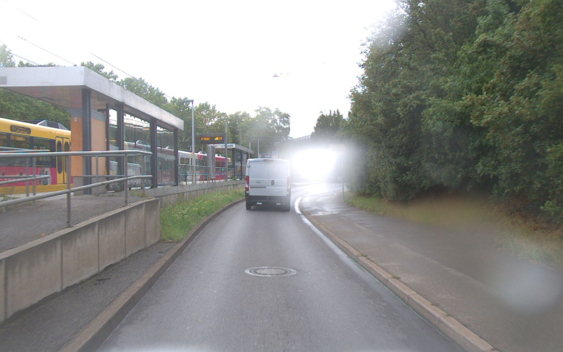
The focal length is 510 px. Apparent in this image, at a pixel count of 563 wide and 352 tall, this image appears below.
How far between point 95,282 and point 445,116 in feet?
31.7

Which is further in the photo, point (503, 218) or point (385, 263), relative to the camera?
point (503, 218)

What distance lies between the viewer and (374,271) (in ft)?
26.6

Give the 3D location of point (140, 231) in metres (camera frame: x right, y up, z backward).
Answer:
(-2.48, -0.93, -8.91)

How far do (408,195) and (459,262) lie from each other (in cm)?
1113

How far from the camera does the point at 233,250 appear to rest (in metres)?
10.4

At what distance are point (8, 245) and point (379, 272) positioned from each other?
5.10m

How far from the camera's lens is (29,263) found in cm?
501

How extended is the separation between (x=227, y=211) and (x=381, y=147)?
6883 mm

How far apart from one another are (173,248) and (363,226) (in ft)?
19.8

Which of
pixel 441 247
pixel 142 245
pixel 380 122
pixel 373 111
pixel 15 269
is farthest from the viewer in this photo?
pixel 373 111

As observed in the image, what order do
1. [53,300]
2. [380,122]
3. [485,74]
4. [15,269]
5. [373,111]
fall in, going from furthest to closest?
[373,111]
[380,122]
[485,74]
[53,300]
[15,269]

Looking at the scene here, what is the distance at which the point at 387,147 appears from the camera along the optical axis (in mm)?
19537

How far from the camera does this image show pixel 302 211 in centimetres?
2241

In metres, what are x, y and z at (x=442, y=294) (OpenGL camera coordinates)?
(1.95, -1.36, -6.17)

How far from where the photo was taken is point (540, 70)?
10.2 metres

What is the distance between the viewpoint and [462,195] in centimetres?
1673

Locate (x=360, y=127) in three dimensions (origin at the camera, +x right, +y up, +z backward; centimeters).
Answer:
(335, 198, -2150)

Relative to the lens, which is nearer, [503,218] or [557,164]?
[557,164]

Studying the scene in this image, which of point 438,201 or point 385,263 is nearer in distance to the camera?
point 385,263

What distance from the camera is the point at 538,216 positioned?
12170mm

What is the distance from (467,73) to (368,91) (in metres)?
8.35

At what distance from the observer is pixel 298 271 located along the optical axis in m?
8.20
